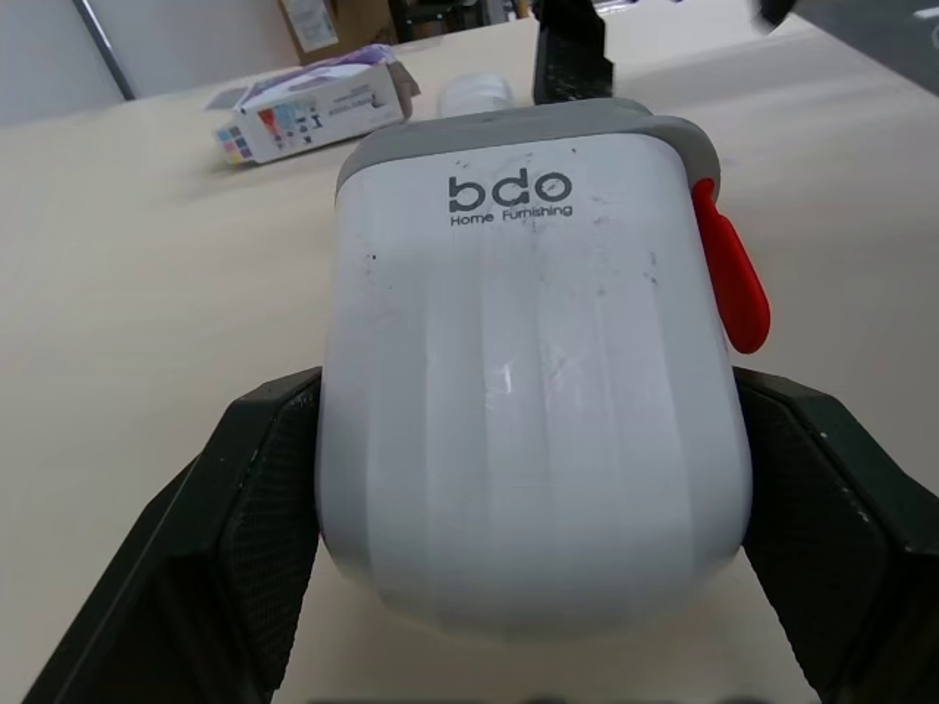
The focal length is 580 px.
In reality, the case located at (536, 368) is 0.058 m wide.
